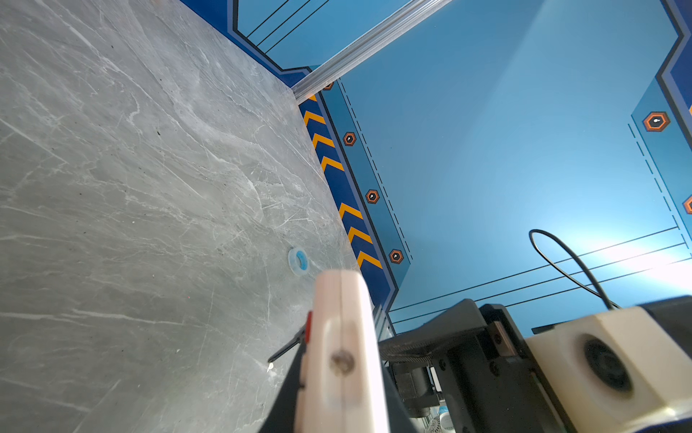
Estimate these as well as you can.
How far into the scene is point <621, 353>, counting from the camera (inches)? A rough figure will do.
4 in
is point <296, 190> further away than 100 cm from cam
no
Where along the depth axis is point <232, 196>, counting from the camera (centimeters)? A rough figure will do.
37 cm
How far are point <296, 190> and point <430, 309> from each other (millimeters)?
547 mm
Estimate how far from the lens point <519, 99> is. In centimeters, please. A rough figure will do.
65 cm
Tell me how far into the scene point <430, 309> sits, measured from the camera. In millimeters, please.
759 mm
